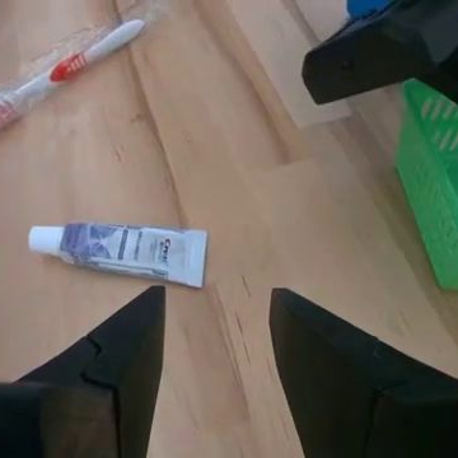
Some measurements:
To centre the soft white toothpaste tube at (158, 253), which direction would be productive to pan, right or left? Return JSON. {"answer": "left"}
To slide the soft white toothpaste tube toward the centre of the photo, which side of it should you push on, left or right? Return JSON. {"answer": "left"}
